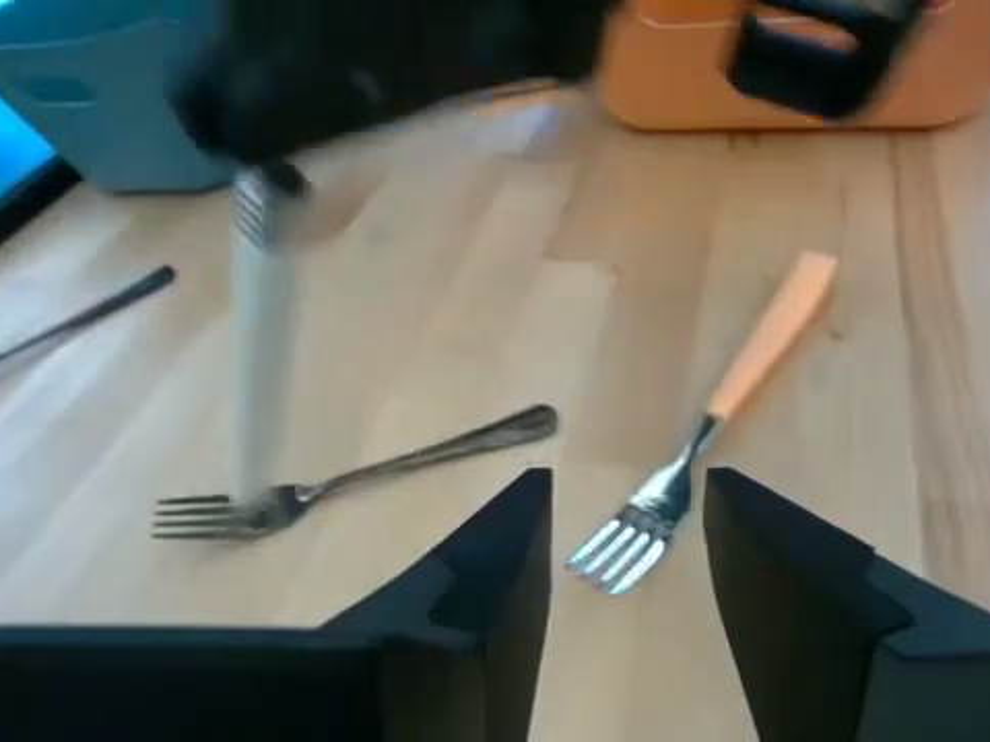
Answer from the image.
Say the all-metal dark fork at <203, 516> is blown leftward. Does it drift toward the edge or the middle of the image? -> the edge
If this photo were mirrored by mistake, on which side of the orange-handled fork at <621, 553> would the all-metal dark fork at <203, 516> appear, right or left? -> right
